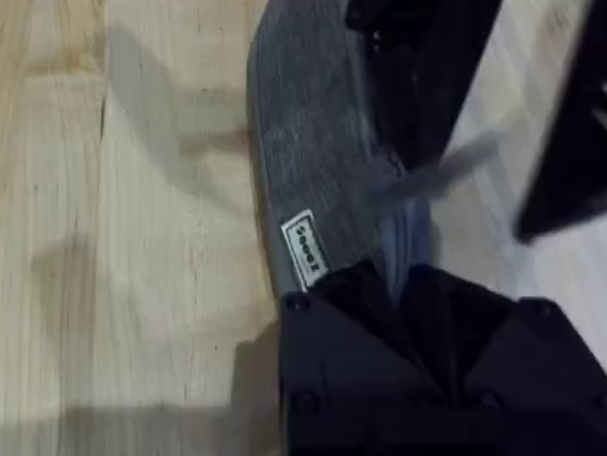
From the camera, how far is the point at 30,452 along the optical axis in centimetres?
21.2

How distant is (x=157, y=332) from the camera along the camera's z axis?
0.800ft

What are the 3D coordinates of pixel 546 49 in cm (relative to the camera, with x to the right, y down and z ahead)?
(17.9, -13.2, 37.9)

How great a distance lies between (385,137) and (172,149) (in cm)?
14.5

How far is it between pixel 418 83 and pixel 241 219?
13.0 cm

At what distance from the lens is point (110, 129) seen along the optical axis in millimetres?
286

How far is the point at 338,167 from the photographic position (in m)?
0.20

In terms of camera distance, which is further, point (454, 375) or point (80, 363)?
point (80, 363)

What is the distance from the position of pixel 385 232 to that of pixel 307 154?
0.165 ft

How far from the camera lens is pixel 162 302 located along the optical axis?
250mm

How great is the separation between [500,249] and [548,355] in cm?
16.4

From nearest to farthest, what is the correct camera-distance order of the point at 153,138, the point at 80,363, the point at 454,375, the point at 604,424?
the point at 604,424 → the point at 454,375 → the point at 80,363 → the point at 153,138

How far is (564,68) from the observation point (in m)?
0.37

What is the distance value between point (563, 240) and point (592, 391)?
0.652ft

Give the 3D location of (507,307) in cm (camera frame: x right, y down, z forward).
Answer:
(6.7, 2.6, 16.6)

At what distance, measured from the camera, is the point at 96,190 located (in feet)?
0.88

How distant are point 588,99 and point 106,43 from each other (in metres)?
0.28

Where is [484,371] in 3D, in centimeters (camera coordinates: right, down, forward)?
(5.0, 4.0, 13.9)

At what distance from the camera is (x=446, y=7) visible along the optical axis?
0.19 metres

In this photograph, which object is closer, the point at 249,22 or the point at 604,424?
the point at 604,424

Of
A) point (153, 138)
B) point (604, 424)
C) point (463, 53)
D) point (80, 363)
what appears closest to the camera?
point (604, 424)

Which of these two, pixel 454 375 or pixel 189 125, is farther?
pixel 189 125

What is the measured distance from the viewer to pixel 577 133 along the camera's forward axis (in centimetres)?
13.3
